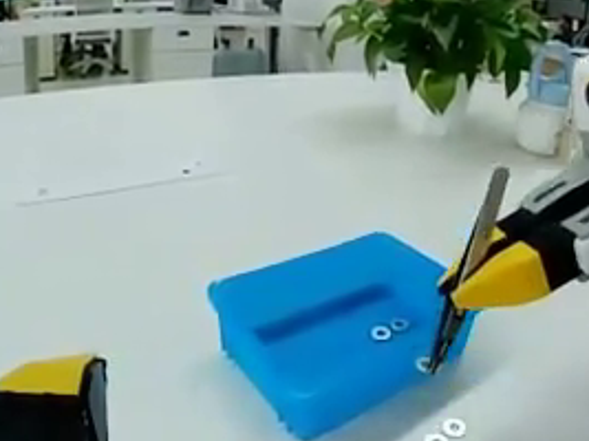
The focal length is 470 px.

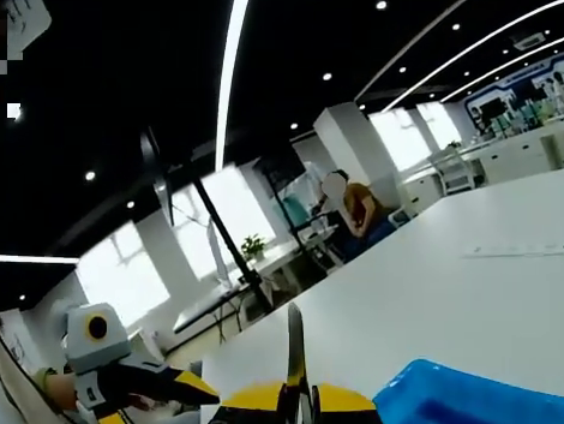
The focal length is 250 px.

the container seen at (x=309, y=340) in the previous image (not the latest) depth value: 346 mm
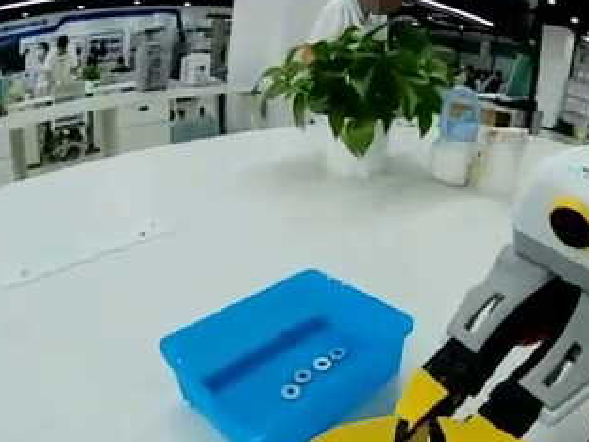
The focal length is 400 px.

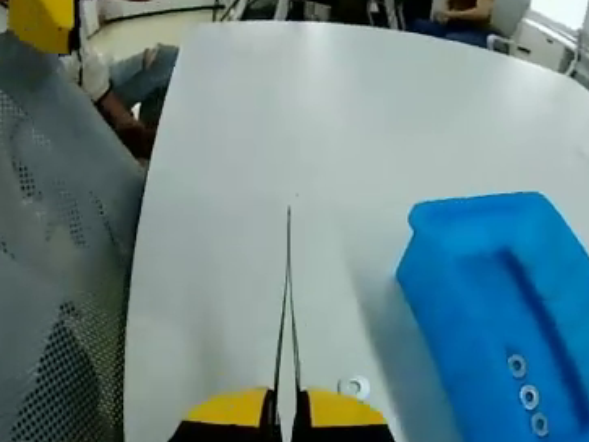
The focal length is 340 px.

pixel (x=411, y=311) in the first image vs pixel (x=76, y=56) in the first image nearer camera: pixel (x=411, y=311) in the first image
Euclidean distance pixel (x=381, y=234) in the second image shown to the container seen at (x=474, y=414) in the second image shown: 1960 mm
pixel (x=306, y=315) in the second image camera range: 566 mm
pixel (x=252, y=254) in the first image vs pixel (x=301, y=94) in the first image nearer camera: pixel (x=252, y=254) in the first image
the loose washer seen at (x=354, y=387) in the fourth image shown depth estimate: 155 mm
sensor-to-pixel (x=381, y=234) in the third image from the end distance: 1954 mm
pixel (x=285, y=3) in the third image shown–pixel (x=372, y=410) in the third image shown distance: 2957 mm
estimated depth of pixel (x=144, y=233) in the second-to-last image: 581 mm
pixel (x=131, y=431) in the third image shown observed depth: 261 mm
